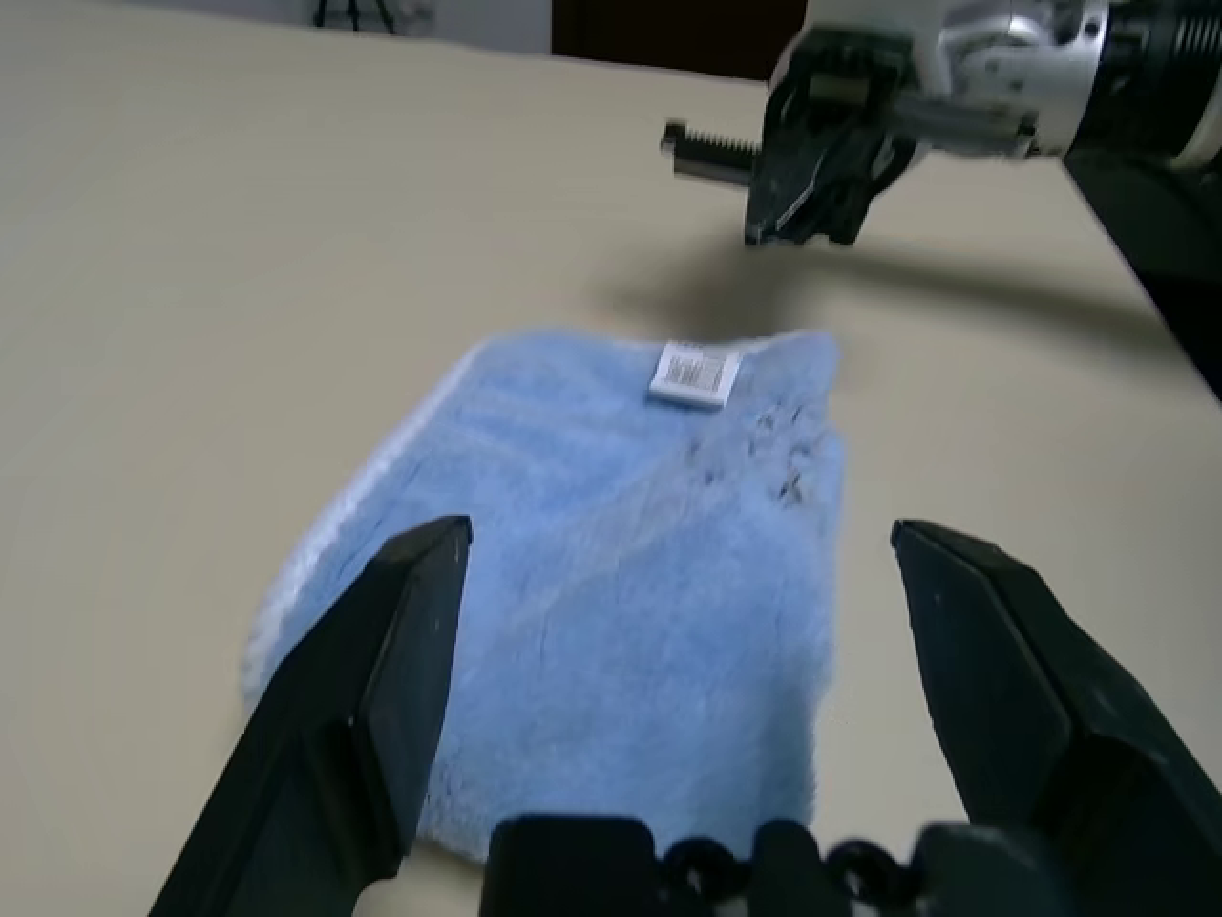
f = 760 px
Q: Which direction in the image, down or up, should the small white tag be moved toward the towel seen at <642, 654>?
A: down
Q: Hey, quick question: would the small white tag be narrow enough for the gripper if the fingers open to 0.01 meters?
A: No.
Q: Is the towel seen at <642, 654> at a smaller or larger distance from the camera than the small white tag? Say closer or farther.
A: closer
